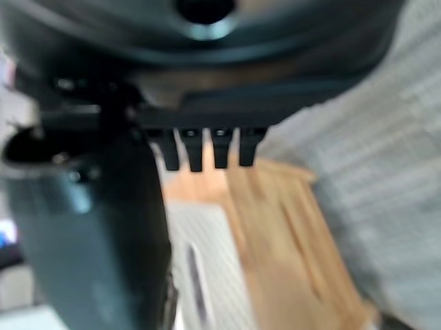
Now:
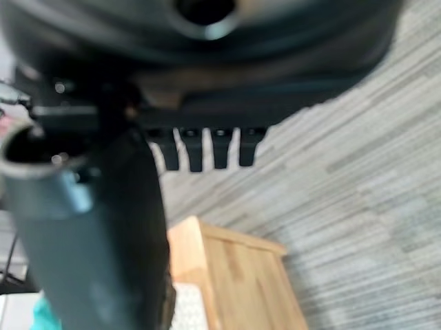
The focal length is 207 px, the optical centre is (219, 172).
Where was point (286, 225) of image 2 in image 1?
[317, 149]
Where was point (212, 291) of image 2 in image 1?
[234, 209]
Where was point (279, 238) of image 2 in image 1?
[307, 162]
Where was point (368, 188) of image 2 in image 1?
[416, 95]
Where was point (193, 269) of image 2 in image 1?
[216, 192]
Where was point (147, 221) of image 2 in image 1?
on the gripper
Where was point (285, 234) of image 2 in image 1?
[314, 157]
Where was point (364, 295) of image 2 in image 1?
[397, 210]
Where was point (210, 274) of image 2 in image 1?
[232, 195]
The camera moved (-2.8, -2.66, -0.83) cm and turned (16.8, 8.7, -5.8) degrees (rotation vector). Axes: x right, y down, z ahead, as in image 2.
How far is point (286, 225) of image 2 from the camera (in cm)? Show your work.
Match in image 1: (317, 149)
Lens distortion: small
Corrected for the turn = (317, 149) rotated by (-16.8, -8.7, 5.8) degrees = (281, 218)
Disparity in y = 218 - 225 = -7 px, too small to triangulate
Depth ≈ 73.6 cm
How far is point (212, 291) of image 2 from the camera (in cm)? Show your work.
Match in image 1: (234, 209)
Lens distortion: small
Corrected for the turn = (234, 209) rotated by (-16.8, -8.7, 5.8) degrees = (195, 277)
Disparity in x = 195 - 212 = -17 px
Pixels from centre = 195 - 219 = -24 px
Depth = (focal length · move right - pixels from centre · move ahead) / disparity = (207 · (-2.8) - (-24) · (-0.83)) / (-17) = (-579.6 - 19.92) / (-17) = -599.52 / (-17) = 35.3 cm
